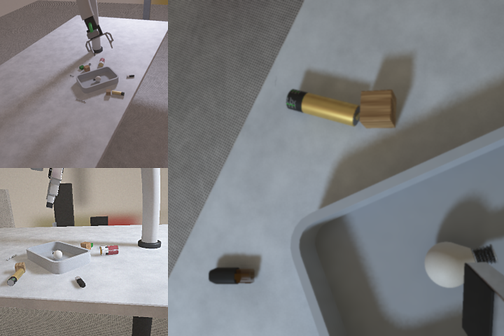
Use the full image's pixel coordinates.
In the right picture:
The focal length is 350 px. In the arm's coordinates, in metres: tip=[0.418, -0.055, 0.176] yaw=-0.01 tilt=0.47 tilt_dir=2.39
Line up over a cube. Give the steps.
Cube: at (378, 108)
Going straight down, the gripper lands at: (397, 248)
Error right in the image: about -0.005 m
Error up in the image: about 0.108 m
Image right, in the arm's axes = (cos(yaw), sin(yaw)) = (cos(-0.01), sin(-0.01)) = (1.000, -0.010)
Image up, in the arm's axes = (-sin(yaw), cos(yaw)) = (0.010, 1.000)
Move = error right * image right + error up * image up = -0.005 * (1.000, -0.010) + 0.108 * (0.010, 1.000) = (-0.004, 0.108) m
Target = tip + move = (0.418, -0.055) + (-0.004, 0.108) = (0.414, 0.053) m
Distance to move = sqrt((-0.004)^2 + 0.108^2) = 0.108 m
Lined up before the move (within 0.02 m)? 0.108 >= 0.02, so no
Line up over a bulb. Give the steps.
Bulb: at (452, 261)
Going straight down, the gripper lands at: (397, 248)
Error right in the image: about 0.040 m
Error up in the image: about -0.006 m
Image right, in the arm's axes = (cos(yaw), sin(yaw)) = (cos(-0.01), sin(-0.01)) = (1.000, -0.010)
Image up, in the arm's axes = (-sin(yaw), cos(yaw)) = (0.010, 1.000)
Move = error right * image right + error up * image up = 0.040 * (1.000, -0.010) + (-0.006) * (0.010, 1.000) = (0.040, -0.006) m
Target = tip + move = (0.418, -0.055) + (0.040, -0.006) = (0.458, -0.061) m
Distance to move = sqrt(0.040^2 + (-0.006)^2) = 0.040 m
Lined up before the move (within 0.02 m)? 0.040 >= 0.02, so no
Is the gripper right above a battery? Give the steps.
Battery: at (323, 107)
Going straight down, the gripper lands at: (397, 248)
Error right in the image: about -0.053 m
Error up in the image: about 0.117 m
Image right, in the arm's axes = (cos(yaw), sin(yaw)) = (cos(-0.01), sin(-0.01)) = (1.000, -0.010)
Image up, in the arm's axes = (-sin(yaw), cos(yaw)) = (0.010, 1.000)
Move = error right * image right + error up * image up = -0.053 * (1.000, -0.010) + 0.117 * (0.010, 1.000) = (-0.052, 0.118) m
Target = tip + move = (0.418, -0.055) + (-0.052, 0.118) = (0.366, 0.063) m
Distance to move = sqrt((-0.052)^2 + 0.118^2) = 0.129 m
Lined up (within 0.02 m)? 0.129 >= 0.02, so no
